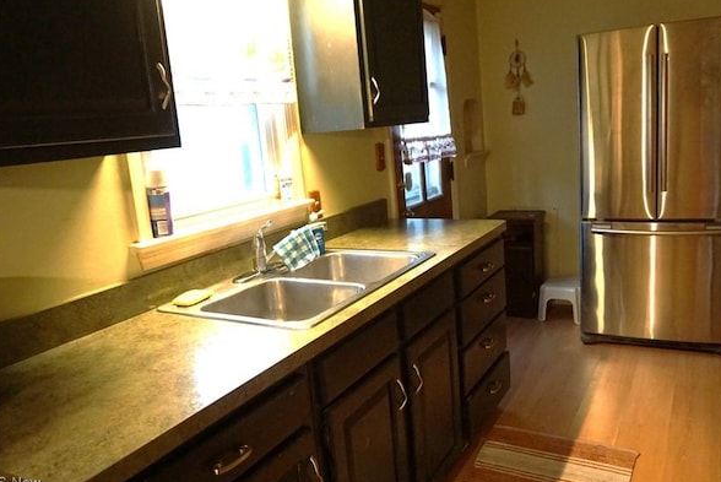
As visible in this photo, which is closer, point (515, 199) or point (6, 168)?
point (6, 168)

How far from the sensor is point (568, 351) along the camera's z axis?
3.34 meters

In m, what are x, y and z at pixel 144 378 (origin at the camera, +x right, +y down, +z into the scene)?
(-0.45, 0.29, 1.23)

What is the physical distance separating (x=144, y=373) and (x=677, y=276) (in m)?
2.82

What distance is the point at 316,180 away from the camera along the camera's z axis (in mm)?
2443

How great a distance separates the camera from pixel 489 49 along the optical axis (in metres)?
4.10

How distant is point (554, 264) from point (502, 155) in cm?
87

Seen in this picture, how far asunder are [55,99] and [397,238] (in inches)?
56.9

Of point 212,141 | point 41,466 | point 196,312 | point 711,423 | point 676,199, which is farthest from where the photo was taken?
point 676,199

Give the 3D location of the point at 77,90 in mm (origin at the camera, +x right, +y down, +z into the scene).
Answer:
(-584, -312, 1210)

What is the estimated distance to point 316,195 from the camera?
241cm

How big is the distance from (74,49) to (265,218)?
3.26 ft

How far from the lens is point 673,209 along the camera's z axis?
301 cm

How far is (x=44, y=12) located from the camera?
1144 mm

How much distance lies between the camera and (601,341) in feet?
11.2

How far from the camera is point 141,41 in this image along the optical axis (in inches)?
52.6

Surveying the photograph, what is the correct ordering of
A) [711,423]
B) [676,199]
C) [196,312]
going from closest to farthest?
[196,312] < [711,423] < [676,199]

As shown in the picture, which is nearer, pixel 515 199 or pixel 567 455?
pixel 567 455

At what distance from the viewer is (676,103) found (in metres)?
2.92

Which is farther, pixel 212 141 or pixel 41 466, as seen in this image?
pixel 212 141

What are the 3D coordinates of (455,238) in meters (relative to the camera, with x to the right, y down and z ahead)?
(0.37, -0.01, 2.26)

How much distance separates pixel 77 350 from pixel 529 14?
357 cm

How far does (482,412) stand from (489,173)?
2303mm
